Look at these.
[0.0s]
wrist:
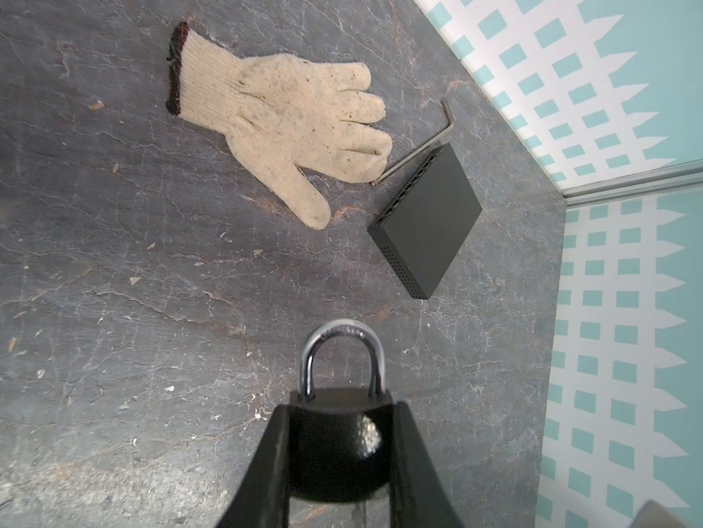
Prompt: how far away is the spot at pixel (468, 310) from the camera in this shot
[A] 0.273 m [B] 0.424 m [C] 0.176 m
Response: B

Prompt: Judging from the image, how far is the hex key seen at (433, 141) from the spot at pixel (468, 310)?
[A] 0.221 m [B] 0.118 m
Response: A

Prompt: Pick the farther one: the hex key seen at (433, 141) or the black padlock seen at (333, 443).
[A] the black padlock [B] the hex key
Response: B

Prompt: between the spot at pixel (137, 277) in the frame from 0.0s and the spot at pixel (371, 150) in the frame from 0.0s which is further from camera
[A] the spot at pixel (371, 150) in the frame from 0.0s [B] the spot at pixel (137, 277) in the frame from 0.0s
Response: A

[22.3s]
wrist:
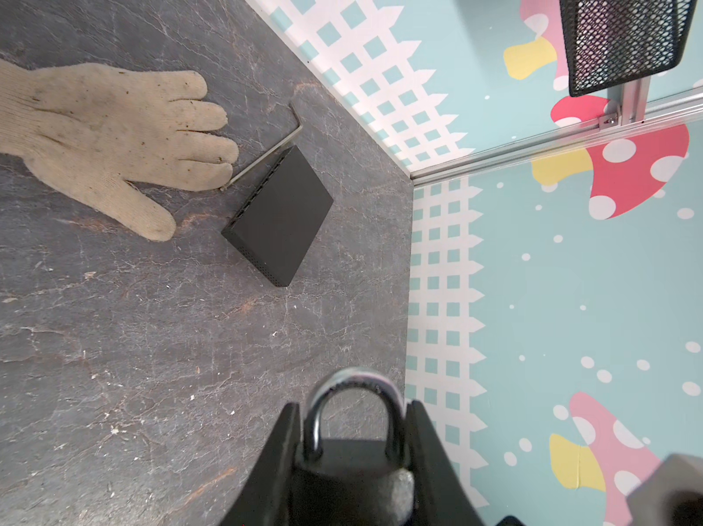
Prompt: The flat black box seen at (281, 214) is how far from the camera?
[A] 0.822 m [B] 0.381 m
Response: B

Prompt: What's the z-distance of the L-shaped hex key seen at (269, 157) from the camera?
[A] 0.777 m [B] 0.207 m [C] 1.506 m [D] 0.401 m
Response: D

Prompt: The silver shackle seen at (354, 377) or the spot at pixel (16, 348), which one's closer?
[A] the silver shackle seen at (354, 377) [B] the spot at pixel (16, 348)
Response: A

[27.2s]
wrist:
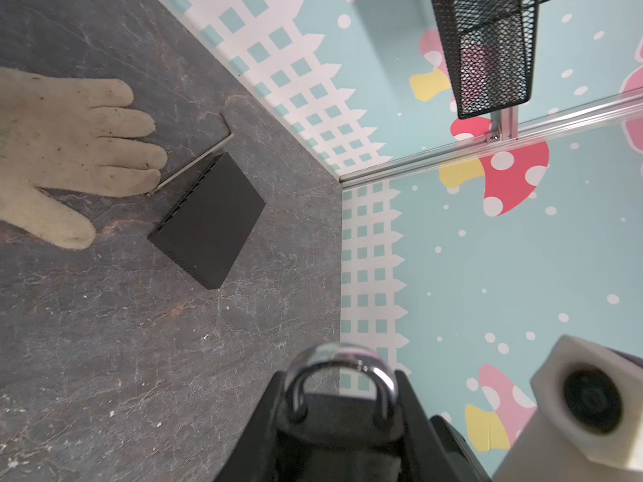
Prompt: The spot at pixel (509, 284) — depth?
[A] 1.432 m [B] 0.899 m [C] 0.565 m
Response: C

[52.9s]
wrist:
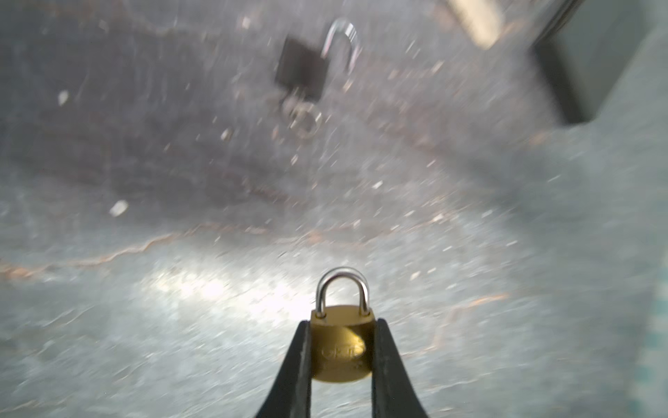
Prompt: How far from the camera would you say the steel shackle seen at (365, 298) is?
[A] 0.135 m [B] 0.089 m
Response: B

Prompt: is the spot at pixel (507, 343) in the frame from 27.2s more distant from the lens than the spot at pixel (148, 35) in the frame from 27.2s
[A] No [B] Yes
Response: B

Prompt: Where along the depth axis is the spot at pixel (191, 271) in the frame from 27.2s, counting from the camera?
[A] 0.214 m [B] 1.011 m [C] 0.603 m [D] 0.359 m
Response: D

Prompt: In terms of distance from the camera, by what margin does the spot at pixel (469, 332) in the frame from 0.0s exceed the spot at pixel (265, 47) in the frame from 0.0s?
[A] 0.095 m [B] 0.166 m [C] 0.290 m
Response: B

